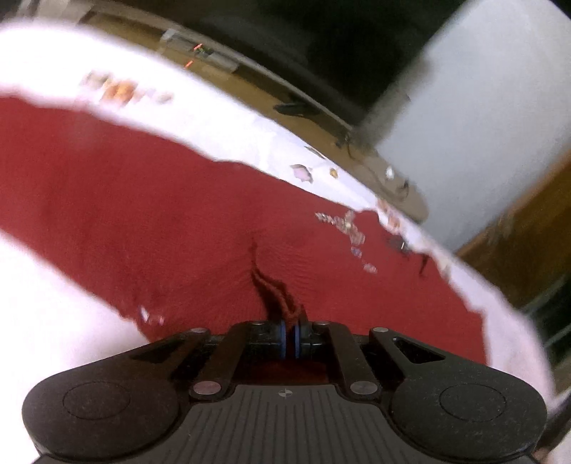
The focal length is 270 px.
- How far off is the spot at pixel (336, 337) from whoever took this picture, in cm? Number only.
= 9.1
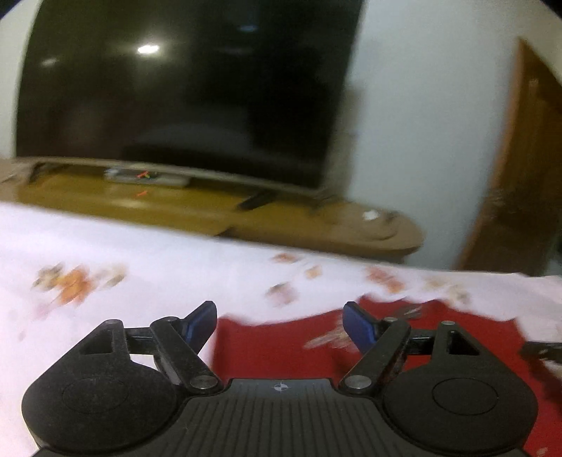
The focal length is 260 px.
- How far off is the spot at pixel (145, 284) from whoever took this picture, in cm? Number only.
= 23.9
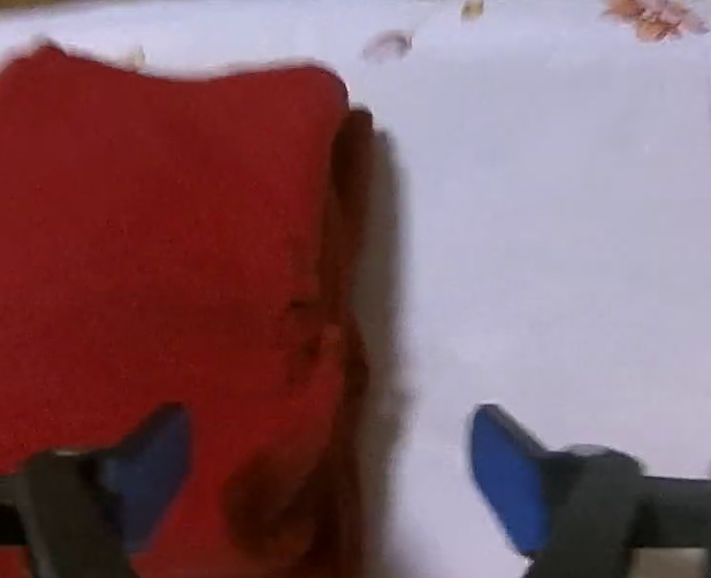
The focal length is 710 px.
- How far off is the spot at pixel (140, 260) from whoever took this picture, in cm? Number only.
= 24.2
